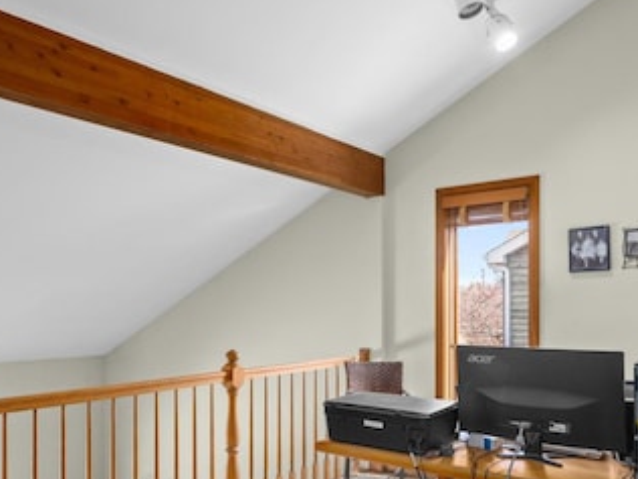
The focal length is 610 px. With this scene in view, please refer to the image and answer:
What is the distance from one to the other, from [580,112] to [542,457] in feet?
9.20

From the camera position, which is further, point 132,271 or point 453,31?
point 132,271

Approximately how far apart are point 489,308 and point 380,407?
8.24 ft

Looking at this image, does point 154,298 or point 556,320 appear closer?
point 556,320

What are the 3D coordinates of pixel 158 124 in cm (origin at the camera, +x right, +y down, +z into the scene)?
(-82, -57, 309)

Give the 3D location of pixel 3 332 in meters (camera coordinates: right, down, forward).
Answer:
(-2.56, 0.75, 4.65)

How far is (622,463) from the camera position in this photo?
6.99 ft

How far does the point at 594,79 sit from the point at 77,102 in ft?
10.6

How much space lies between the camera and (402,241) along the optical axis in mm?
4882

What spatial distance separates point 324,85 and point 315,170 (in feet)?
2.06

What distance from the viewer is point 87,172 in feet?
11.3

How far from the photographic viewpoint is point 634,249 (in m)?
4.02

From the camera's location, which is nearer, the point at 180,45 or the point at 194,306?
the point at 180,45

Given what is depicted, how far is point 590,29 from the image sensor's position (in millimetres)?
4312

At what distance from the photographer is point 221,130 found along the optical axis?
3480mm

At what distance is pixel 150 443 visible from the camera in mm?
5992

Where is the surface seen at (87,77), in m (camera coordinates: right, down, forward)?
(-1.05, -0.72, 2.77)

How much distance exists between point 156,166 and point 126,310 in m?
2.20

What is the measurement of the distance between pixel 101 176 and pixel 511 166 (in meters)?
2.77

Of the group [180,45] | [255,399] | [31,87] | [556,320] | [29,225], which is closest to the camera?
[31,87]

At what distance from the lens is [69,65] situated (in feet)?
8.82

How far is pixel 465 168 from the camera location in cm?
467

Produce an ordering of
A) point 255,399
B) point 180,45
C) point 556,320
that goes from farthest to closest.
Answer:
1. point 255,399
2. point 556,320
3. point 180,45
